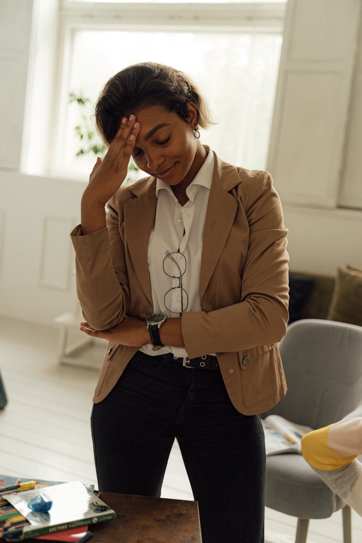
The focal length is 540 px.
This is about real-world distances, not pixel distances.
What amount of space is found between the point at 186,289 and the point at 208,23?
138 inches

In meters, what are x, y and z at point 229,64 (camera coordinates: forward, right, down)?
(4.17, 0.37, -1.58)

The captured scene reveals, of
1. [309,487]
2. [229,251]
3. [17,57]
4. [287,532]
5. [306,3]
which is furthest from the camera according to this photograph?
[17,57]

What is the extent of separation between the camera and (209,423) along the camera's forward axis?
3.89 feet

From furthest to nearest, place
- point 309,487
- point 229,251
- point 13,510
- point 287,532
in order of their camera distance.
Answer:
1. point 287,532
2. point 309,487
3. point 229,251
4. point 13,510

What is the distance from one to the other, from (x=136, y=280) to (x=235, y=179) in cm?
33

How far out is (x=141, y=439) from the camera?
1221mm

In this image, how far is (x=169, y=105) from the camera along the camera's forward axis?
119 centimetres

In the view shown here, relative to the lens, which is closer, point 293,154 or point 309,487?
point 309,487

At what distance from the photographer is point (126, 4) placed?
4.37 meters

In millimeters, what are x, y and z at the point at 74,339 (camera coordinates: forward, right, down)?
(4453, -870, 556)

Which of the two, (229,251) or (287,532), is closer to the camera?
(229,251)

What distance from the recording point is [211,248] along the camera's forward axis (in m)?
1.22

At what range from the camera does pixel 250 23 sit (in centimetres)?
402

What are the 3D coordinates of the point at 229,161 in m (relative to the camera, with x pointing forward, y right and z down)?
(4.28, 0.38, -0.86)

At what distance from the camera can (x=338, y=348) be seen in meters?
1.93

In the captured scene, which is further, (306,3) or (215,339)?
(306,3)

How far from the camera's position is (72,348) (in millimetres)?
4035

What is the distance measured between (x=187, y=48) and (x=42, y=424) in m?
3.03

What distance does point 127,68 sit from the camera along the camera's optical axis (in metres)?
1.19

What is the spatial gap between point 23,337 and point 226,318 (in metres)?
3.43

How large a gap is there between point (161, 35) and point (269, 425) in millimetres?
3500

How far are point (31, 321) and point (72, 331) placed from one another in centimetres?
42
